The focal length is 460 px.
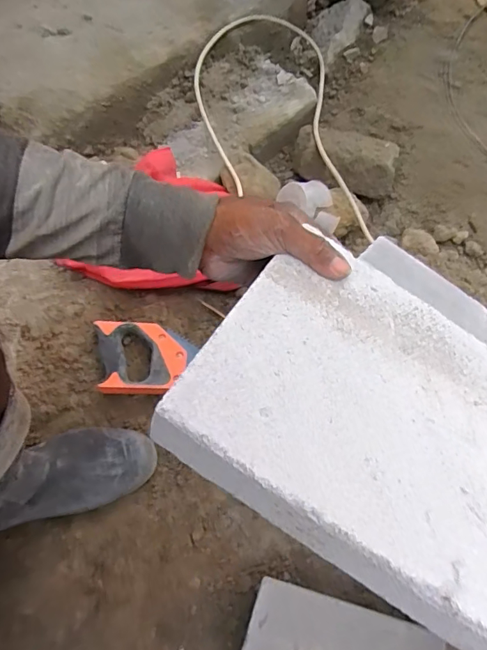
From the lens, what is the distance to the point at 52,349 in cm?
72.4

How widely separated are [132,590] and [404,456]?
429 millimetres

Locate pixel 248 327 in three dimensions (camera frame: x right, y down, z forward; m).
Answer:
(0.005, 0.003, 0.323)

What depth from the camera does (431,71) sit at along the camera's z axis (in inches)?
38.64

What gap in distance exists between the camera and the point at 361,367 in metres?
0.328

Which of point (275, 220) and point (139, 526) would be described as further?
point (139, 526)

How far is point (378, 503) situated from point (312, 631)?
27.0 centimetres

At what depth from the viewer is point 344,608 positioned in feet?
1.538

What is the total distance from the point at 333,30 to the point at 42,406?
99.0cm

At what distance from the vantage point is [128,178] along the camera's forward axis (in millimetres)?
346

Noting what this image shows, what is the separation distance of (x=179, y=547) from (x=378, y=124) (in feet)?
2.889

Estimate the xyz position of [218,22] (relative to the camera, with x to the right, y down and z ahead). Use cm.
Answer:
(-4.5, -59.9, 96.5)

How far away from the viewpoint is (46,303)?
76.4 cm

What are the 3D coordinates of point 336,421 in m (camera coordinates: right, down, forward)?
(0.063, 0.065, 0.303)

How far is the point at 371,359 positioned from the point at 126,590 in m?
0.450

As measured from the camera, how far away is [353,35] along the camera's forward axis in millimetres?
1041

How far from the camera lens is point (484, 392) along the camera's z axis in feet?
1.122

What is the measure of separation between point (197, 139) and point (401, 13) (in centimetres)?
59.8

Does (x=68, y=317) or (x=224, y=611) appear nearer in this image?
(x=224, y=611)

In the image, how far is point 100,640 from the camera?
21.28 inches

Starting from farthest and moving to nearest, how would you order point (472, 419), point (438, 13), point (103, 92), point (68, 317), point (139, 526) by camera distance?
point (438, 13), point (103, 92), point (68, 317), point (139, 526), point (472, 419)

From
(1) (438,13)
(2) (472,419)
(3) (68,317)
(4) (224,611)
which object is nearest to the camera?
(2) (472,419)

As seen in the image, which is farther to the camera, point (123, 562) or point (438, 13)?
point (438, 13)
